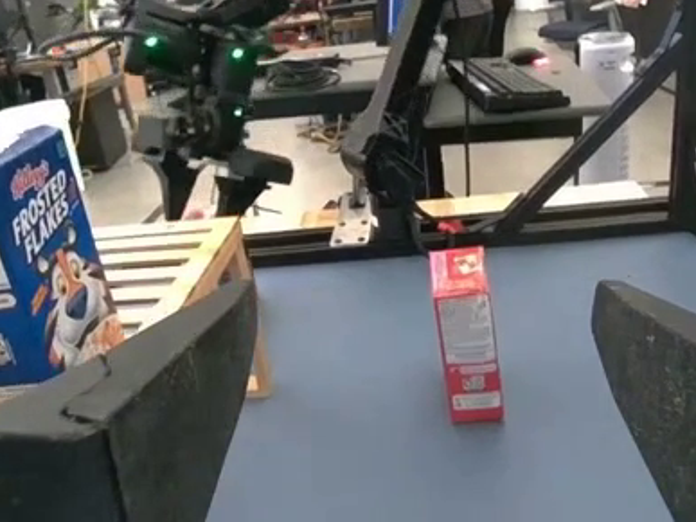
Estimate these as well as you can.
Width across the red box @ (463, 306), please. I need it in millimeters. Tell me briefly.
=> Measured across, the red box @ (463, 306) comes to 39 mm.
